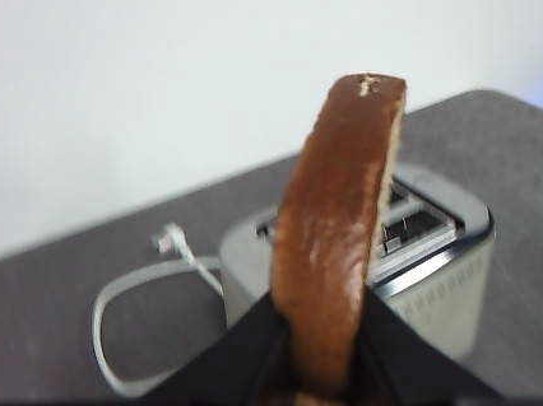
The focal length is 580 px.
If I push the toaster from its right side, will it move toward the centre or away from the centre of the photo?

Toward the centre

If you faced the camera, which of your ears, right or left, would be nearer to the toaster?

Left

